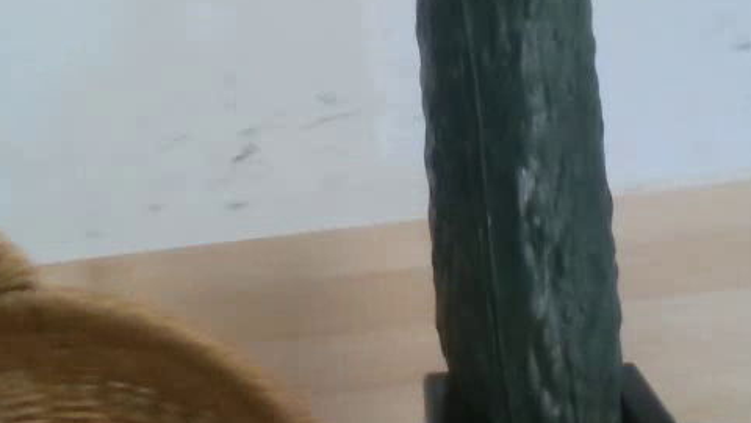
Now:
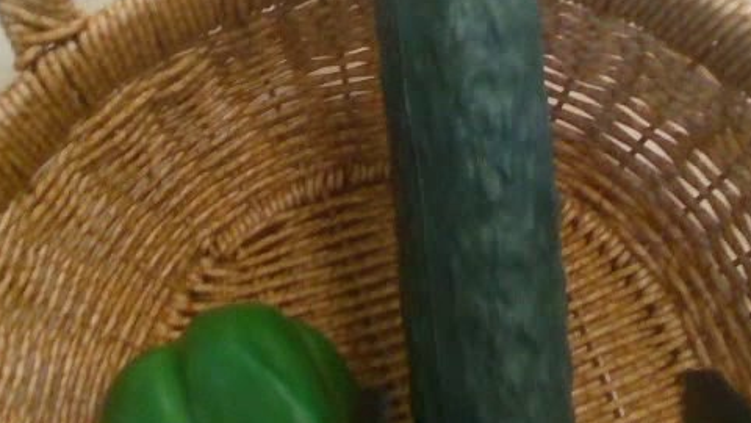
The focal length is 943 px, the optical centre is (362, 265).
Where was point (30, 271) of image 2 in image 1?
out of view
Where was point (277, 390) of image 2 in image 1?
out of view
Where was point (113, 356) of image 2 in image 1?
out of view
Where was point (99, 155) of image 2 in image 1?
out of view
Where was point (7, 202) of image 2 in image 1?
out of view
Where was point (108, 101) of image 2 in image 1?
out of view
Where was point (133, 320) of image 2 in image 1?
out of view
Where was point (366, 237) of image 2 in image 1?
out of view
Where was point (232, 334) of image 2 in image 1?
out of view
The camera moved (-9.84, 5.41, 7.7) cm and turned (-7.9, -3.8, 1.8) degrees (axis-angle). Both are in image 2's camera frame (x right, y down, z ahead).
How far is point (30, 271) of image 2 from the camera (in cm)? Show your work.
Same point in image 1: out of view, so can't triangulate
Depth by eye: about 26.3 cm
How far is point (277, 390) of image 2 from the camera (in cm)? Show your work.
Same point in image 1: out of view, so can't triangulate
Depth by eye: about 22.5 cm
